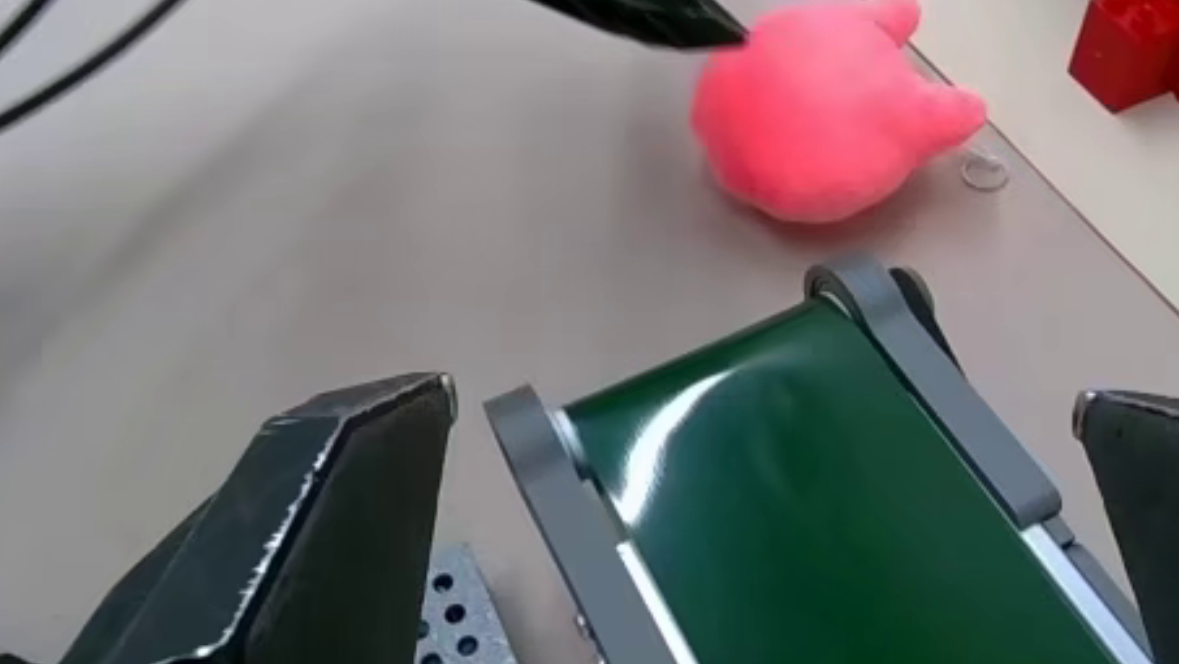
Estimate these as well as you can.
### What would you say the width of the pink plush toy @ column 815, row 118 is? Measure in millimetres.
79 millimetres

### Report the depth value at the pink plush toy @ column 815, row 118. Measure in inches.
13.7 inches

